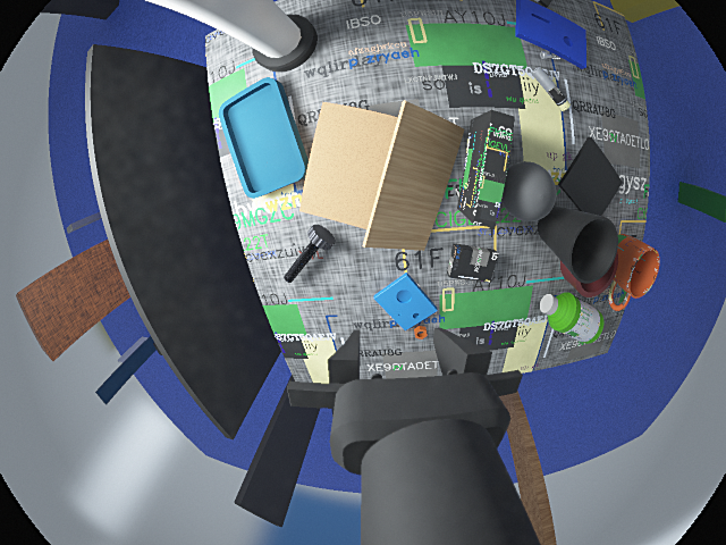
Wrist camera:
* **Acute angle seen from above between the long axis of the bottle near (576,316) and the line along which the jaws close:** 20 deg
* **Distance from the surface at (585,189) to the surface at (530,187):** 0.148 metres
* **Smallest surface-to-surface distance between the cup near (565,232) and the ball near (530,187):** 0.016 metres
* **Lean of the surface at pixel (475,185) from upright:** 1 deg
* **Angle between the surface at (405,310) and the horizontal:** 1 deg
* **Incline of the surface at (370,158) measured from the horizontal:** 0 deg
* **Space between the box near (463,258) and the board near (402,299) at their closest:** 0.046 metres
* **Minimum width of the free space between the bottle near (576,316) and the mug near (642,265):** 0.023 metres
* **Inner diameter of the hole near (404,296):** 0.023 metres
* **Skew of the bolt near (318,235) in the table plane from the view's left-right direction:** 49 deg
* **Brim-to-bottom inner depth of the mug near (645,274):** 0.069 metres
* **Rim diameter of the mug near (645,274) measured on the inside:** 0.080 metres
